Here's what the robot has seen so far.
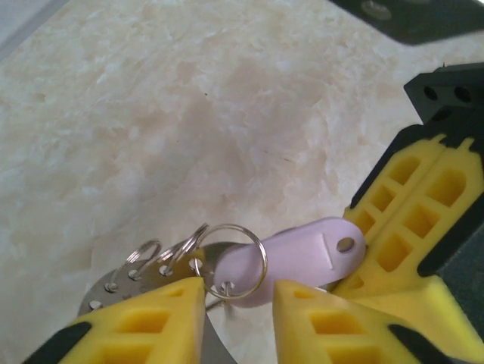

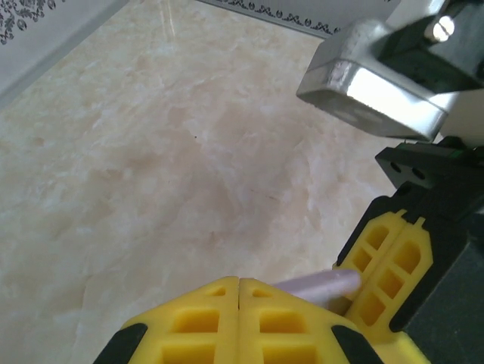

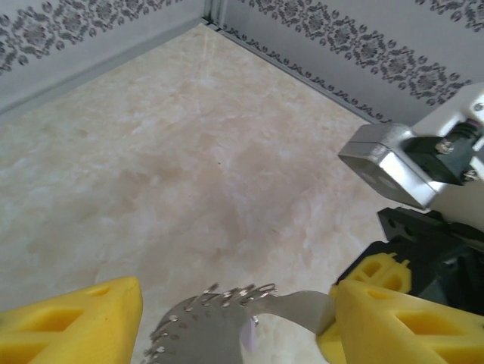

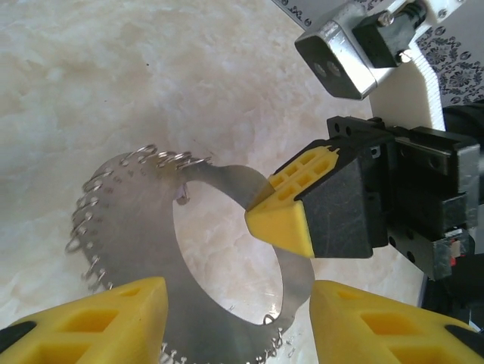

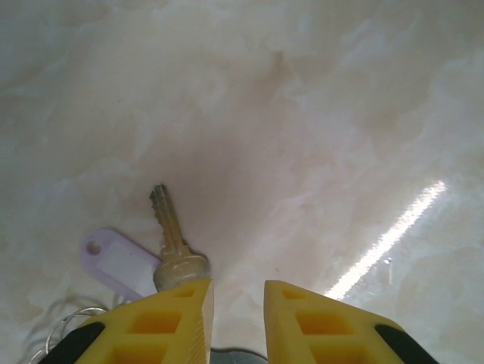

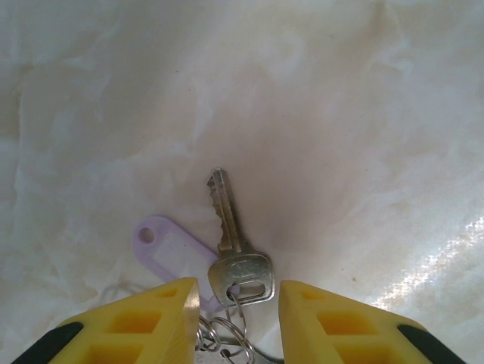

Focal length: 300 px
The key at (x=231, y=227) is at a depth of 4.4 inches.
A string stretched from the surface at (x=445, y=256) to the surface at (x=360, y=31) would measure 3.1 inches.
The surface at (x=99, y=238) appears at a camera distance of 5.0 inches.
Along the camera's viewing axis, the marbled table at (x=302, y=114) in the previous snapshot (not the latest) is 4.8 inches out.
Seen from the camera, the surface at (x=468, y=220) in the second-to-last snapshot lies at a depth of 5.0 inches.
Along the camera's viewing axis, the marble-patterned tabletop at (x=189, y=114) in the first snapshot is 13.7 inches out.
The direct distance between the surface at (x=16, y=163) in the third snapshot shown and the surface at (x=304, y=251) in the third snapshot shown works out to 15.3 inches.
